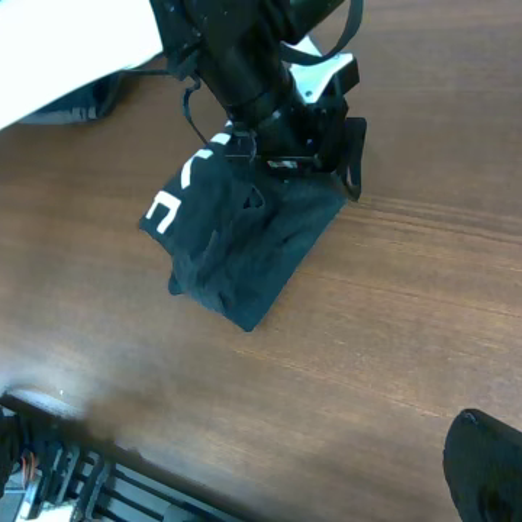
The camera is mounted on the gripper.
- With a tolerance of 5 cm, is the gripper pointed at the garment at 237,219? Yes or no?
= no
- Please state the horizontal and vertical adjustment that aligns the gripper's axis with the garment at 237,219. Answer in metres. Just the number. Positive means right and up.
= 0.007, -0.103
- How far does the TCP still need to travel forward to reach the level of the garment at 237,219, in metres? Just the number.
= 0.415
